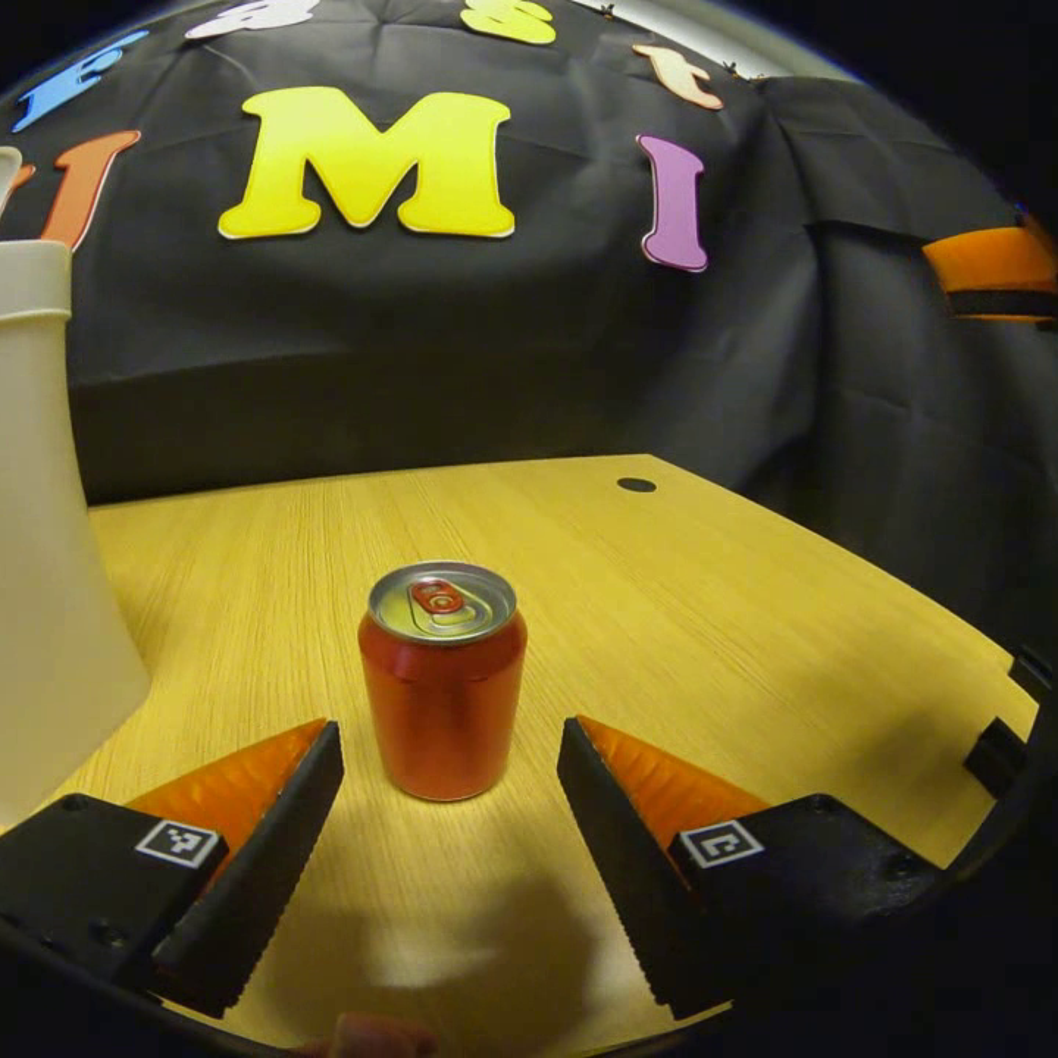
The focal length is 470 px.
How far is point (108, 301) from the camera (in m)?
0.346
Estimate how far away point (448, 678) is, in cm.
14.5
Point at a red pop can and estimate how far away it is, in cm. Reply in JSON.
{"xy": [441, 626], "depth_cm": 14.8}
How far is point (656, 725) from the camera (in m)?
0.221
